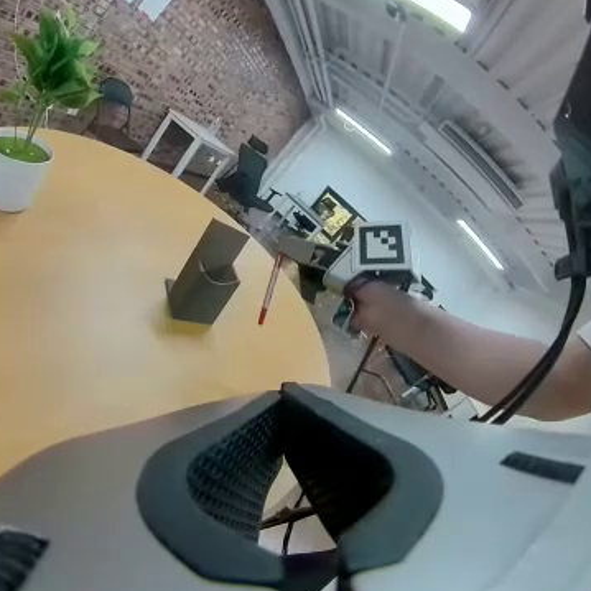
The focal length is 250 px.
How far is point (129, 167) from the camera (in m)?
0.655
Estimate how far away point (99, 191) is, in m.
0.465
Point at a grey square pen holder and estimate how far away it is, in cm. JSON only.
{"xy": [204, 277], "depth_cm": 36.8}
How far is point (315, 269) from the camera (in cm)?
33.5
